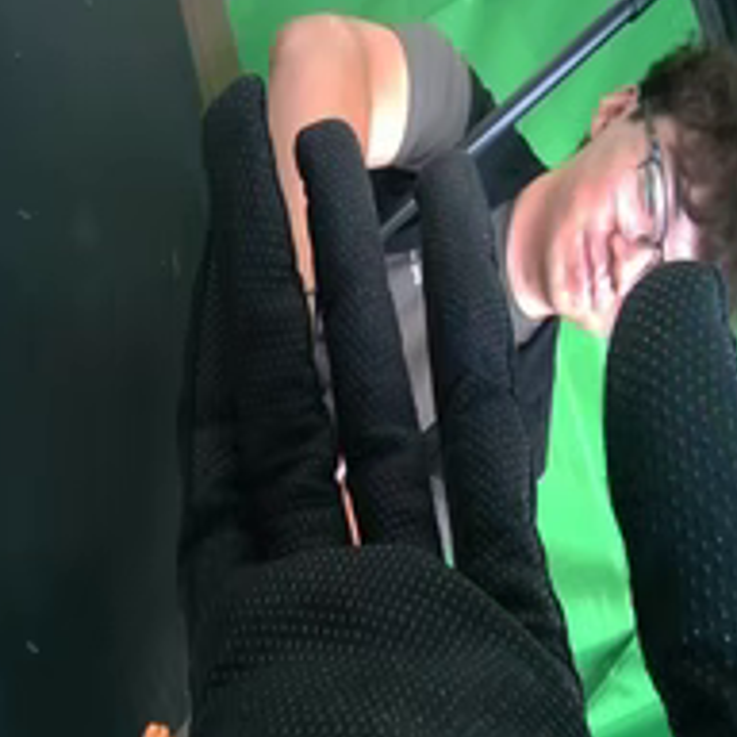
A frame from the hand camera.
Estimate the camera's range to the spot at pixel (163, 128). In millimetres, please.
Approximately 355 millimetres.
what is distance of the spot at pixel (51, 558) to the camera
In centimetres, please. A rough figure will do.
Approximately 19 centimetres.
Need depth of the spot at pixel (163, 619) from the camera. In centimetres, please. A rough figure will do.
Approximately 23 centimetres.
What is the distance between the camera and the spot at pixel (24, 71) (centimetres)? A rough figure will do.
Approximately 24 centimetres.
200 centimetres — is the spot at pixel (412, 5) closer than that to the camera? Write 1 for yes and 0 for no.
1
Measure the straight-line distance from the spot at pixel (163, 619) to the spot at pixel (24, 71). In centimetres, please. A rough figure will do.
Approximately 19 centimetres.
